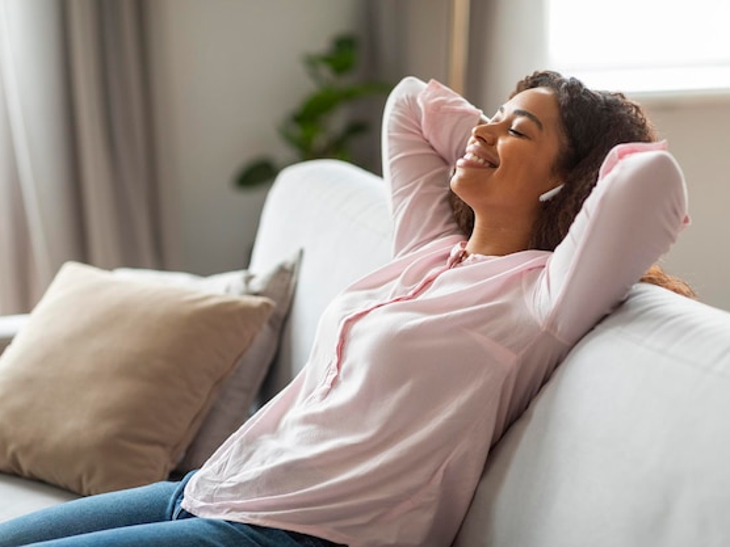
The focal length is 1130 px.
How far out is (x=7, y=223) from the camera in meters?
3.39

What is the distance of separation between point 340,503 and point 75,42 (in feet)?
7.38

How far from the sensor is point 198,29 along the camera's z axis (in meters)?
3.58

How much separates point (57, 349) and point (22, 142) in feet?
4.38

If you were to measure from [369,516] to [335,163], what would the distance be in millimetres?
1205

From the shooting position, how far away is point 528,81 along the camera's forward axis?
165 cm

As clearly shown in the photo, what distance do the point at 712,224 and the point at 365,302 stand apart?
1609 millimetres

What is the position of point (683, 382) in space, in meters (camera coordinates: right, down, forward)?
(0.34, 0.12, 1.22)

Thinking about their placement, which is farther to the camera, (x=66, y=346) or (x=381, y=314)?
(x=66, y=346)

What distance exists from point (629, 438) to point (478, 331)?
0.28 meters

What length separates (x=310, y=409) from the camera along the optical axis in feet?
5.20

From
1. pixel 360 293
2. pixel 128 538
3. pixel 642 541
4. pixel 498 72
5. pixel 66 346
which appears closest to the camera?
pixel 642 541

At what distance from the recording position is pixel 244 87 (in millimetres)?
3673

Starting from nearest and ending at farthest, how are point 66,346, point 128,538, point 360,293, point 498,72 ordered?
point 128,538 → point 360,293 → point 66,346 → point 498,72

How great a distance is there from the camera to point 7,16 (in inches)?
128

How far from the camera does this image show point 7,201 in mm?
3384

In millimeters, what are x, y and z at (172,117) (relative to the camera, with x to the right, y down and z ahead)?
(-617, -501, 3625)

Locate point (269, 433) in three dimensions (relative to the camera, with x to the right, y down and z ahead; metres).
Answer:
(-0.14, 0.23, 1.65)

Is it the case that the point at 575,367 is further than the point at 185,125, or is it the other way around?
the point at 185,125

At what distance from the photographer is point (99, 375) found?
6.85 feet

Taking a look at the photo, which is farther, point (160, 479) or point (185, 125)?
point (185, 125)

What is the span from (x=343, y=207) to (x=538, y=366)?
0.90 metres

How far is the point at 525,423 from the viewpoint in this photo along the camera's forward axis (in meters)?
1.41
